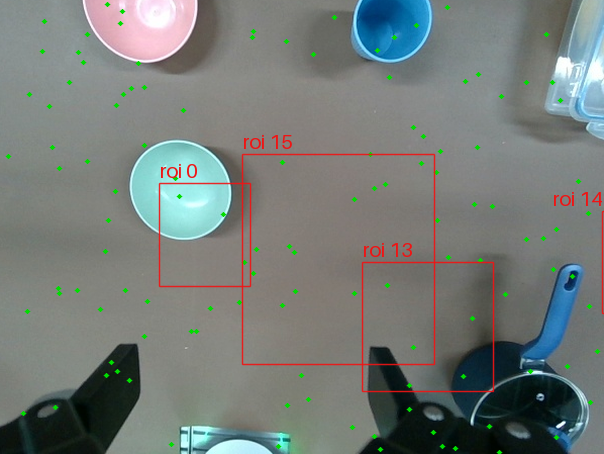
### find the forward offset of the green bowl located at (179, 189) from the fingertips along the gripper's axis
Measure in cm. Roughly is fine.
42 centimetres.

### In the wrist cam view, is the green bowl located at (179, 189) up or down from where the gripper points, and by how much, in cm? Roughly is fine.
Up 5 centimetres.

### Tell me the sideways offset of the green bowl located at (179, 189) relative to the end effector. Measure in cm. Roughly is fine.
Left 14 centimetres.

